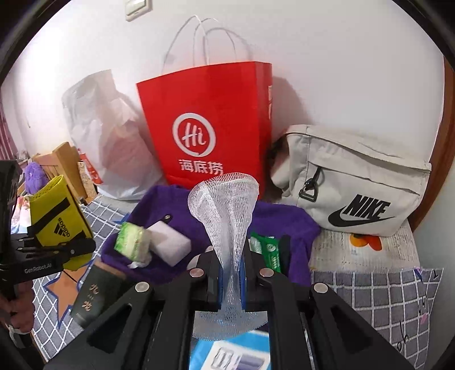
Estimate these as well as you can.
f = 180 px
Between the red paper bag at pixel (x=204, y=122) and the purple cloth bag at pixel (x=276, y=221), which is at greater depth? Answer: purple cloth bag
